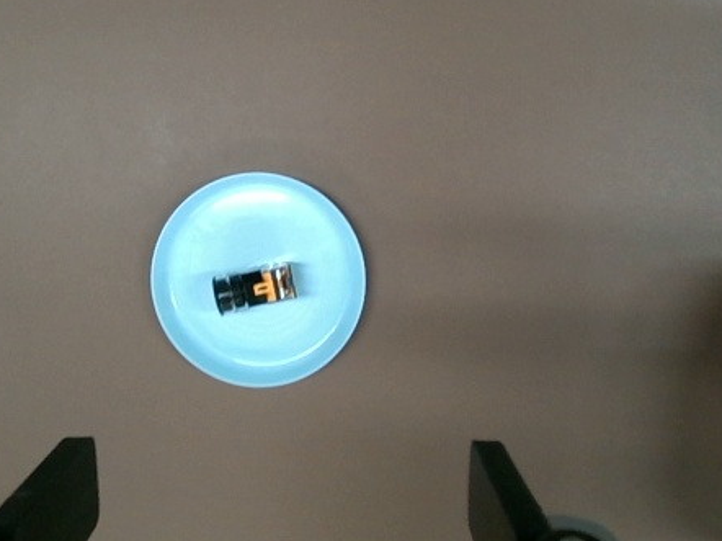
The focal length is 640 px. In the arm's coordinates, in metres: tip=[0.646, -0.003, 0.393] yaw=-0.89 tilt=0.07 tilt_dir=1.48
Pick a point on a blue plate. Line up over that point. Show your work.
Blue plate: pixel (244, 221)
Going straight down, the gripper lands at: (335, 290)
Gap right in the picture ≈ -0.078 m
Gap up in the picture ≈ 0.062 m
Picture right, in the arm's axes = (cos(yaw), sin(yaw)) = (cos(-0.89), sin(-0.89)) = (0.629, -0.777)
Picture up, in the arm's axes = (-sin(yaw), cos(yaw)) = (0.777, 0.629)
Move = gap right * picture right + gap up * picture up = -0.078 * (0.629, -0.777) + 0.062 * (0.777, 0.629) = (-0.001, 0.100) m
Goal = tip + move = (0.646, -0.003) + (-0.001, 0.100) = (0.645, 0.097) m
Length of the move = sqrt((-0.001)^2 + 0.100^2) = 0.100 m
Lined up to begin with (within 0.02 m)? 0.100 >= 0.02, so no
